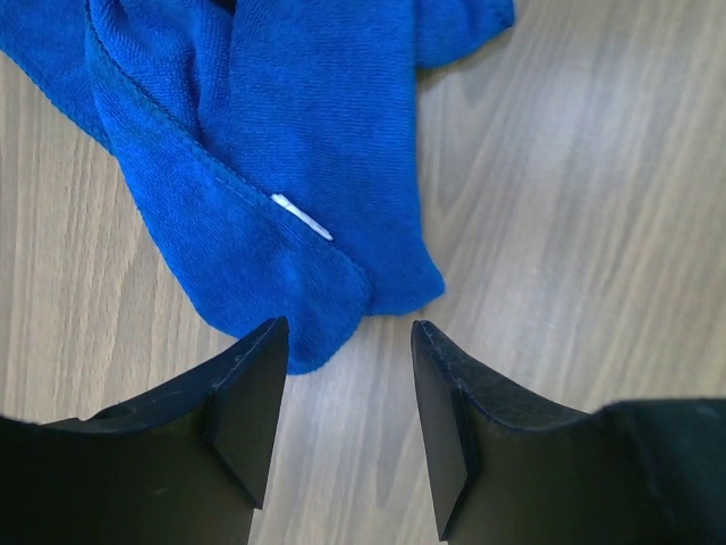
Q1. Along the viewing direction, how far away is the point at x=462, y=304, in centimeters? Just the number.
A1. 19.2

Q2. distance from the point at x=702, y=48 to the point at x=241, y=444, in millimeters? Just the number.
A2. 208

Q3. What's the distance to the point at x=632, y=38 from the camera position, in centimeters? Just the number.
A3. 16.7

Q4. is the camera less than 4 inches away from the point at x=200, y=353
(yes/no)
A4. No

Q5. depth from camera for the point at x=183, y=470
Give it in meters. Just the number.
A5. 0.066

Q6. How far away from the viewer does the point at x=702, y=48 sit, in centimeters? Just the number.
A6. 16.5

